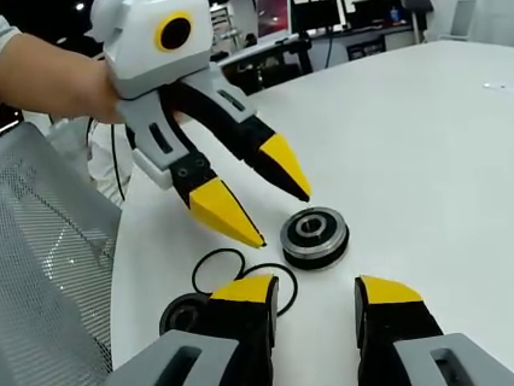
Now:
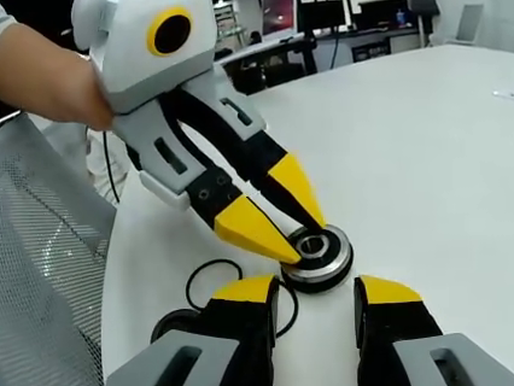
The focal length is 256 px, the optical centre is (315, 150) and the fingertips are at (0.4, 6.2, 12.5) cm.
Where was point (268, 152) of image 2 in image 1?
[259, 131]
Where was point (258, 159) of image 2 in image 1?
[251, 138]
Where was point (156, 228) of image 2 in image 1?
[161, 223]
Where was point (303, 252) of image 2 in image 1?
[303, 232]
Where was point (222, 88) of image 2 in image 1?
[218, 82]
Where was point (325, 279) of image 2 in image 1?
[322, 255]
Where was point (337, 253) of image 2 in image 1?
[333, 232]
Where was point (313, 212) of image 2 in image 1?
[301, 183]
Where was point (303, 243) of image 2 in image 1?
[303, 223]
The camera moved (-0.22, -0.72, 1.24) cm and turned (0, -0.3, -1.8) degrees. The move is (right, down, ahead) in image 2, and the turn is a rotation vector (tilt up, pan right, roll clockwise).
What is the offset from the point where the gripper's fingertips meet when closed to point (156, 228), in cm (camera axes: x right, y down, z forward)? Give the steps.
In image 1: (161, 223)
Lens distortion: too large to triangulate
Depth by eye: about 20.1 cm
Right of the camera: about -15.2 cm
Down from the camera: about 7.4 cm
From the fingertips = (right, down, depth) - fingertips = (-15.2, 7.4, 20.1) - (0.4, 6.2, 12.5) = (-15.6, 1.2, 7.6) cm
Is that point where the fingertips would close? no
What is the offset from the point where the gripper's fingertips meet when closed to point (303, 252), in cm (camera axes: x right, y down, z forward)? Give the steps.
In image 1: (303, 232)
Lens distortion: too large to triangulate
Depth by eye: about 13.4 cm
Right of the camera: about -0.7 cm
Down from the camera: about 5.7 cm
From the fingertips = (right, down, depth) - fingertips = (-0.7, 5.7, 13.4) - (0.4, 6.2, 12.5) = (-1.1, -0.5, 0.9) cm
Is that point where the fingertips would close? maybe
